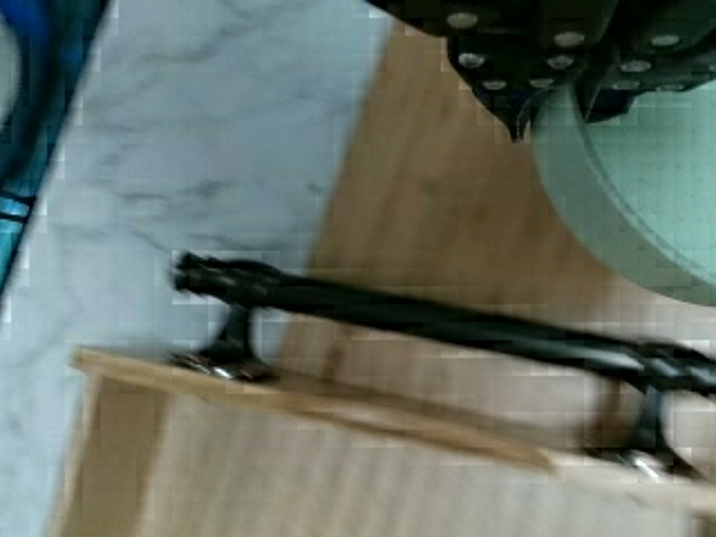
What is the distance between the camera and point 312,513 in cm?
43.0

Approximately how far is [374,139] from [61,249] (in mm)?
242

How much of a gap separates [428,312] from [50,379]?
293mm

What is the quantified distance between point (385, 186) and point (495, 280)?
94mm

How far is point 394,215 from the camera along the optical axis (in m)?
0.45

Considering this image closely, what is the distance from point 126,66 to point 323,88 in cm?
15.2

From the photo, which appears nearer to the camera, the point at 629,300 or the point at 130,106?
the point at 629,300

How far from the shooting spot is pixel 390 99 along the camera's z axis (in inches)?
17.93

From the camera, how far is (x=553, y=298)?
1.387 feet

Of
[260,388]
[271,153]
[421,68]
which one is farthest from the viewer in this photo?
[271,153]

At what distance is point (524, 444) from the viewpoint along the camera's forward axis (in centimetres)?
33.4

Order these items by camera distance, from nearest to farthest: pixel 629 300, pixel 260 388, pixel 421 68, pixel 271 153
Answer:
pixel 260 388, pixel 629 300, pixel 421 68, pixel 271 153

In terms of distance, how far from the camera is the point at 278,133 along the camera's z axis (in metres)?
0.49

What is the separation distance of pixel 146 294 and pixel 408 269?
0.623ft

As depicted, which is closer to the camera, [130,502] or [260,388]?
[260,388]

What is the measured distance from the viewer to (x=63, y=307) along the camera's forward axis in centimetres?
50.9

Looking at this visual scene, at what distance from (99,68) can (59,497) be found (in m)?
0.31

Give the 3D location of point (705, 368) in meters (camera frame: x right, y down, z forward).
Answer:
(0.174, 0.050, 0.335)

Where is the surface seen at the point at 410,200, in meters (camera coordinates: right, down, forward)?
(0.034, -0.044, 0.447)

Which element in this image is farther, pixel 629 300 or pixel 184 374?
pixel 629 300

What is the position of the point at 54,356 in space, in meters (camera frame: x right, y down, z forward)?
(-0.213, 0.062, 0.506)

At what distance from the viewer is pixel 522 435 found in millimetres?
365

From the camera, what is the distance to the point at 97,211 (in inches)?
20.20
